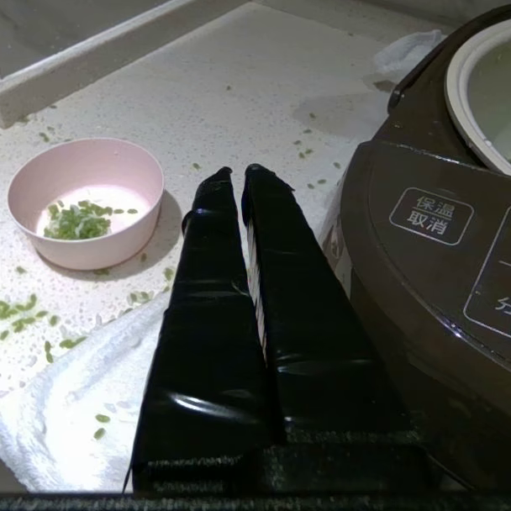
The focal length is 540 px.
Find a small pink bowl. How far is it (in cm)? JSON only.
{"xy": [102, 171], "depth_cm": 45.9}
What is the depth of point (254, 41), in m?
0.663
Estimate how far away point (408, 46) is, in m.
0.553
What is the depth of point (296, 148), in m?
0.507
